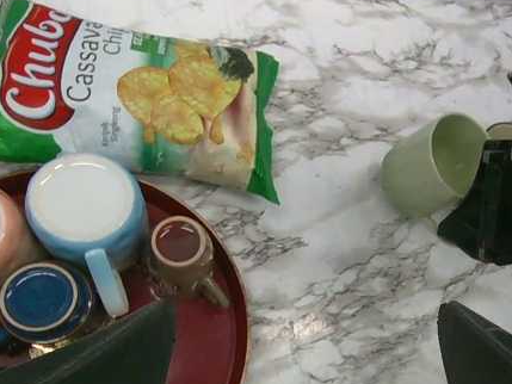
From the camera's view, which side of the green mug, right or left, is nearer to the gripper? left
Suppose a haze effect is added that grows stronger toward the bottom of the picture; which of the green mug or the handle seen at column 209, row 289 looks hazier? the handle
Would the green mug get closer to the centre if the camera's view shifted left? no
If this image were rotated 180 degrees, which side of the gripper would the handle be on, left or right? right
